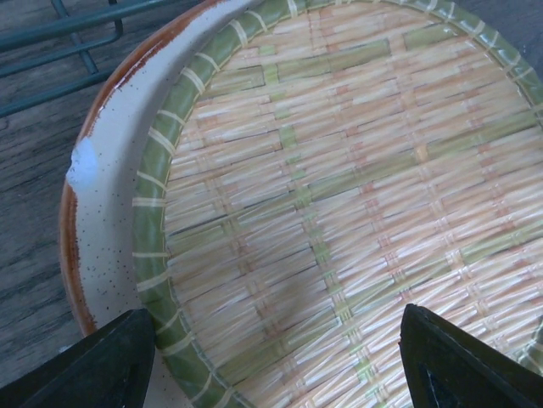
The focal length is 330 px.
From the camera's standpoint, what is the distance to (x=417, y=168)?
13.7 centimetres

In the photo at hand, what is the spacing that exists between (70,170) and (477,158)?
0.15m

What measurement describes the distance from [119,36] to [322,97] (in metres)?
0.09

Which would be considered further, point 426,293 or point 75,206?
point 426,293

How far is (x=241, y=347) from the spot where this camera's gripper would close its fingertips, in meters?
0.02

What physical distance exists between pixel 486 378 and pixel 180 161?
93 millimetres

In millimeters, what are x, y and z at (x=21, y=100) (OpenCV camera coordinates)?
(-97, -40, 125)

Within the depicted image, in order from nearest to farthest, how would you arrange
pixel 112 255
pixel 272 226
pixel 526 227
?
pixel 112 255 → pixel 272 226 → pixel 526 227

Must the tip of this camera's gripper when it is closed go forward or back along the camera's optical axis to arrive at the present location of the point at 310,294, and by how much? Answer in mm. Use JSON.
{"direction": "forward", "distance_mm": 26}

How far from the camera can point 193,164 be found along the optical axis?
0.349ft

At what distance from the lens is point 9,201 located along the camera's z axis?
0.12 meters

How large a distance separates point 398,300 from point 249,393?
6.7 centimetres

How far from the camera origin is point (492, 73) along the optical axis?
0.14m

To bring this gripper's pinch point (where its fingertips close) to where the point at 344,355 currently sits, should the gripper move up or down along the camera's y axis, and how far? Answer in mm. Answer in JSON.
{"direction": "down", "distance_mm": 20}

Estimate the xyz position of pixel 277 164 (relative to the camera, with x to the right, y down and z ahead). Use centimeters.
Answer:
(0.1, -1.5, 12.0)

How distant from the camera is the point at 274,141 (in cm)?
11.9

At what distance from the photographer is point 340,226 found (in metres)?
0.13

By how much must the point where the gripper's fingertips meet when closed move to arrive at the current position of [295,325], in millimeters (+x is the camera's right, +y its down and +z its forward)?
(7, 7, 22)

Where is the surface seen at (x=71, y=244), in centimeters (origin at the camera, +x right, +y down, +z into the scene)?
(-6.0, 1.1, 9.7)

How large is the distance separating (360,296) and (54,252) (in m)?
0.12

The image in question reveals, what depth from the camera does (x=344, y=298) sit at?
0.411 feet

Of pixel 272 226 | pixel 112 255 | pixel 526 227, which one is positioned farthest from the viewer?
pixel 526 227

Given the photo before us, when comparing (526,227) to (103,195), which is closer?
(103,195)

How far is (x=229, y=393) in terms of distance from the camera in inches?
4.07

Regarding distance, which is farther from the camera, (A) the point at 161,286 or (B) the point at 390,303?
(B) the point at 390,303

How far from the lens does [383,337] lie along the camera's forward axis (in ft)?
0.42

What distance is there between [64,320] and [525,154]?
200 millimetres
